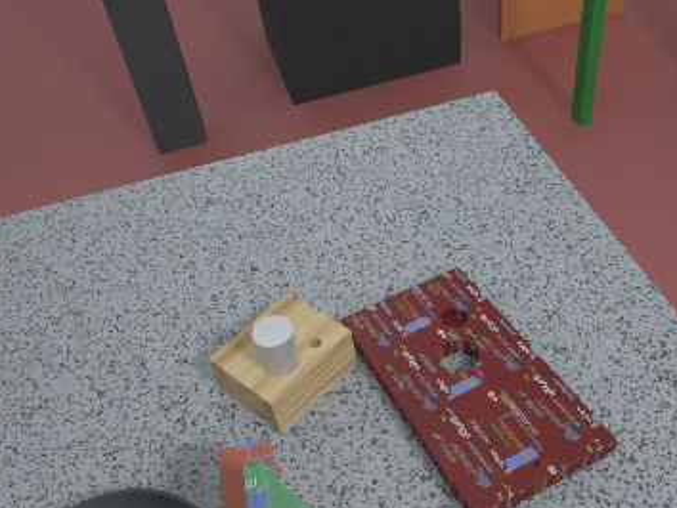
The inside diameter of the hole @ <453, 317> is 2.1 centimetres.
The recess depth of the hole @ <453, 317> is 0.9 centimetres.
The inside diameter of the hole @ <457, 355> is 3.2 centimetres.
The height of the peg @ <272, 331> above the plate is 3.4 centimetres.
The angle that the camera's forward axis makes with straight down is 48°.
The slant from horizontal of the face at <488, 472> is 0°.
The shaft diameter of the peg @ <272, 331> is 3.0 centimetres.
